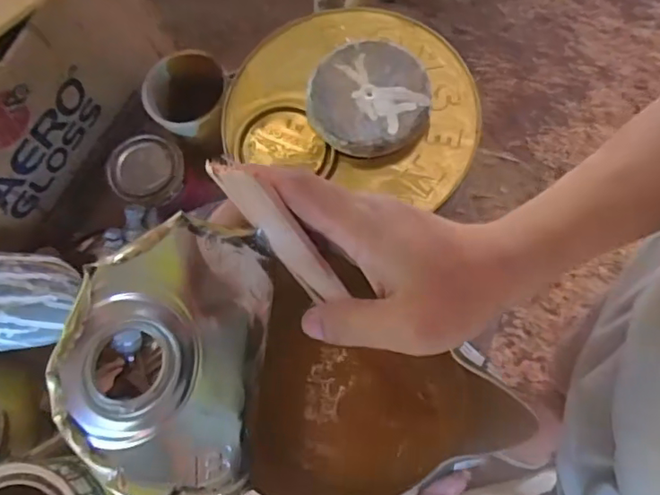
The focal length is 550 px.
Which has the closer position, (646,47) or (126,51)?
(126,51)

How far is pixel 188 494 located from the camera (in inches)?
10.58

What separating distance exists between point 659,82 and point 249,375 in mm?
1514

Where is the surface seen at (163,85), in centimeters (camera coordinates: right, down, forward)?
(-16.0, -15.5, 52.8)

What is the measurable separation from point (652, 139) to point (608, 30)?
1411 millimetres

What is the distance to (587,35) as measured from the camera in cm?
146.8

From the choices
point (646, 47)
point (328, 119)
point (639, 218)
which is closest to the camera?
point (639, 218)

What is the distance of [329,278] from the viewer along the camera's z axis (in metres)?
0.315

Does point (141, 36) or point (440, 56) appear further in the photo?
point (141, 36)

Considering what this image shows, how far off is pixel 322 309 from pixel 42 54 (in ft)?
0.975

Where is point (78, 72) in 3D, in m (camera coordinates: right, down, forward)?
(-0.205, -0.143, 0.448)

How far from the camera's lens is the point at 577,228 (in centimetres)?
27.8

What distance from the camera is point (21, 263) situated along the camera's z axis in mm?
430

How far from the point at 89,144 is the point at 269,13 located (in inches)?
43.48

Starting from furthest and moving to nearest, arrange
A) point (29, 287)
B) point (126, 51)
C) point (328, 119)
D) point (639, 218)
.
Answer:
point (126, 51) > point (29, 287) > point (328, 119) > point (639, 218)

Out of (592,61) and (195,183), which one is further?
(592,61)

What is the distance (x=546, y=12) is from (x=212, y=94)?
1.256 metres

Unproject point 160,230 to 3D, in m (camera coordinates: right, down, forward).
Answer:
(-0.080, -0.008, 0.258)

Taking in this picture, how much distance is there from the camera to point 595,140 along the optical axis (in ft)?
4.446

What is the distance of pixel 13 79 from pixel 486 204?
415 mm

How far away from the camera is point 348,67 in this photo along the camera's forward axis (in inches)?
13.94

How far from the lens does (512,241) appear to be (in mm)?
276

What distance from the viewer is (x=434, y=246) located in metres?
0.263
